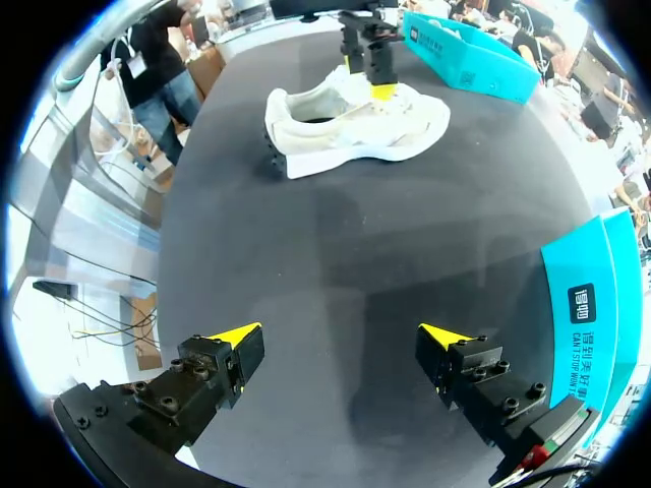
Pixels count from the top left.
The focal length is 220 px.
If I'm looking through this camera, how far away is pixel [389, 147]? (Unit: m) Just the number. 0.264
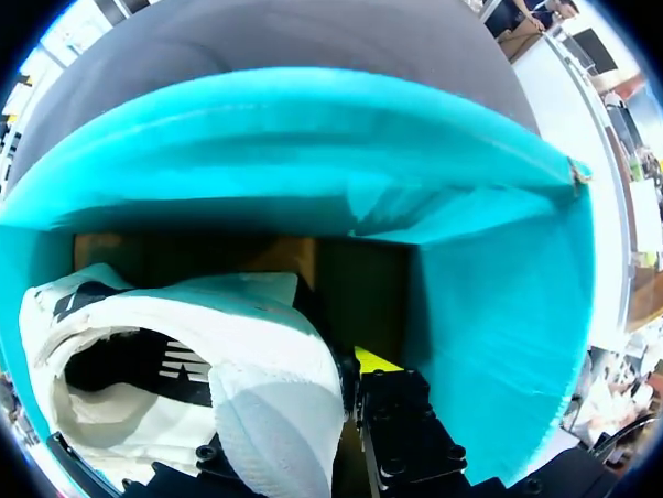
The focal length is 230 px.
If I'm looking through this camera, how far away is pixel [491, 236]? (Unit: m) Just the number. 0.077
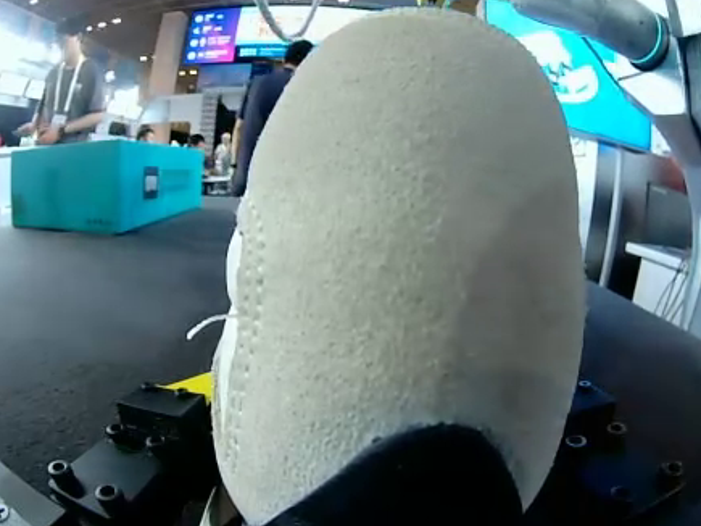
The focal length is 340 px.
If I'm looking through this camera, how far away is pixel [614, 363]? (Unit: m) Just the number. 0.173
